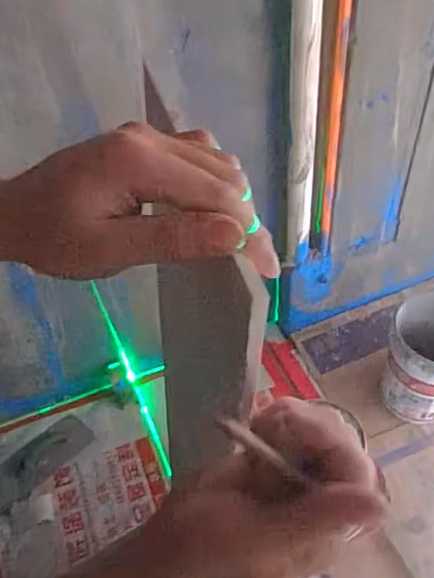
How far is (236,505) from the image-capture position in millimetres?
245

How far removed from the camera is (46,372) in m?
1.79

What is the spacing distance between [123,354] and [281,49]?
1.12m

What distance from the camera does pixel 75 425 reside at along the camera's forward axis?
1788 mm

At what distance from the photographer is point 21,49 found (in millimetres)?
1194

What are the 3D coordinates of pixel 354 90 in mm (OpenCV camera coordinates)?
(376, -508, 1328)

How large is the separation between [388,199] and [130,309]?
100.6cm

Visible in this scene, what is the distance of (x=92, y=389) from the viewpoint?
185.0 centimetres

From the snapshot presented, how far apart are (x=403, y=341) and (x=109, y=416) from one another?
1.07 meters

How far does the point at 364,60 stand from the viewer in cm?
127.5

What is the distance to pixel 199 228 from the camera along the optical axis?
0.27 metres

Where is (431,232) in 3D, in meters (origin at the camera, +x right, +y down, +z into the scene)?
(0.854, -0.214, 1.851)

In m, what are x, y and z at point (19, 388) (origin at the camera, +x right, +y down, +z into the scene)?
(-0.655, 0.363, 1.787)

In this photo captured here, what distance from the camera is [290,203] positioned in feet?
5.18

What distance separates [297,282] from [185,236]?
4.946 ft

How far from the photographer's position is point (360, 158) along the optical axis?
4.801ft
